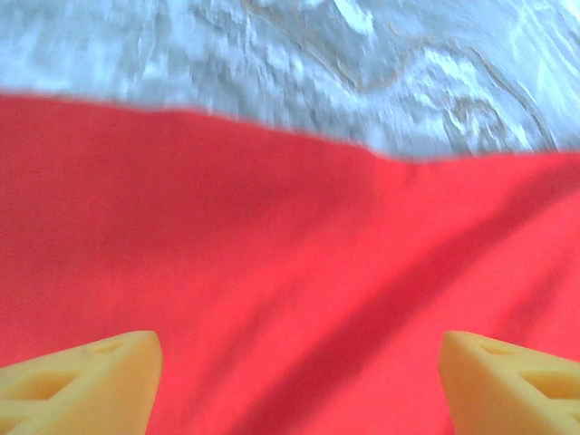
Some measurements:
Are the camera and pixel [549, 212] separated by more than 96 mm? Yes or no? yes
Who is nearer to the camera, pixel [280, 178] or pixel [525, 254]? pixel [280, 178]
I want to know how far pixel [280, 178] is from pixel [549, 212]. 168 mm
